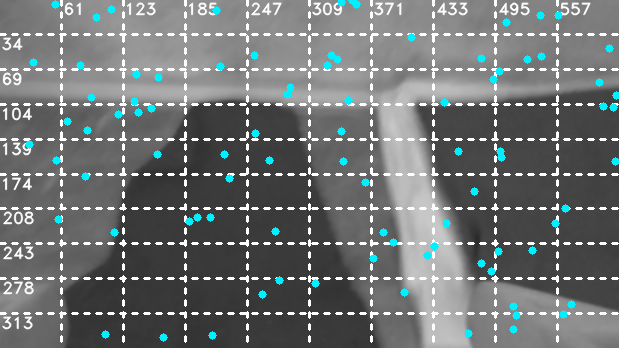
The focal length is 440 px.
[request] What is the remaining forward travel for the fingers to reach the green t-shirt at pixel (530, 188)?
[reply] 22.5cm.
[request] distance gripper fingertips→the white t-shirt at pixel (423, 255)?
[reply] 29.4cm.
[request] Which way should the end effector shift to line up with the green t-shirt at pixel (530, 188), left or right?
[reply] Right.
